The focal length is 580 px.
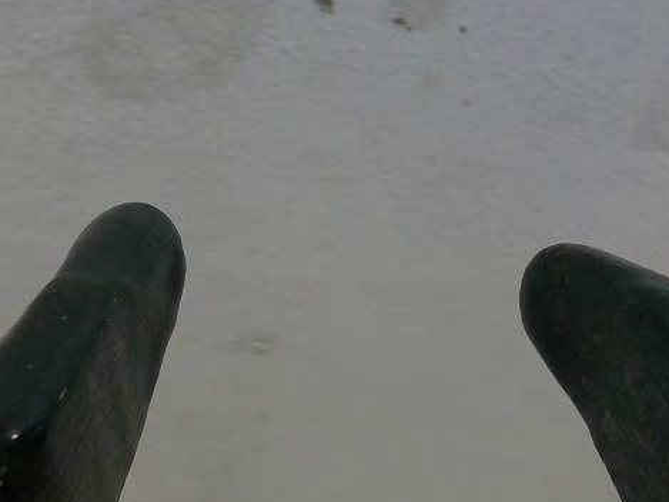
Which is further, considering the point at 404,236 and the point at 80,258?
the point at 404,236

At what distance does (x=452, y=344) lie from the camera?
1.128ft

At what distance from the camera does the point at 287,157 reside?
26.4 centimetres

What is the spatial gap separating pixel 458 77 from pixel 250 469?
28.0 cm

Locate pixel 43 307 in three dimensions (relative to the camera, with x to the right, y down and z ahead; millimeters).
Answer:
(-35, 7, 68)

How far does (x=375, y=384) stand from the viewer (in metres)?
0.356

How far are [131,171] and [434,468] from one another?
0.941 ft

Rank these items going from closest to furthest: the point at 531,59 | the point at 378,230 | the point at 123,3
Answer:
the point at 123,3, the point at 531,59, the point at 378,230

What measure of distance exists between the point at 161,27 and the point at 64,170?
0.260 ft

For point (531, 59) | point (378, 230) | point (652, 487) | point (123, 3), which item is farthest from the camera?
point (378, 230)

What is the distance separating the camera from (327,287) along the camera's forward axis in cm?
31.0

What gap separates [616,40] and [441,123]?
84 millimetres

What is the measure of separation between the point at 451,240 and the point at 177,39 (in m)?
0.165

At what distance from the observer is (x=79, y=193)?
26.0cm

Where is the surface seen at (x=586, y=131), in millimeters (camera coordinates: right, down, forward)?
(120, -57, 276)

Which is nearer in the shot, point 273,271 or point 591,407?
point 591,407

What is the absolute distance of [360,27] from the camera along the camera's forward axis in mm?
235

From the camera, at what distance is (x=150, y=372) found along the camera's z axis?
0.087 meters

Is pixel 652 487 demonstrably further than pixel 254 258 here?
No

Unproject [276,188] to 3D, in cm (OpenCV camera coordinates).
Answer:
(-2.8, -2.9, 27.3)

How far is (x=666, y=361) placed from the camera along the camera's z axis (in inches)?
2.76

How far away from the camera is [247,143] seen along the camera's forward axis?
258mm

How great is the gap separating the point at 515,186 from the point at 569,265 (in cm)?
20.5
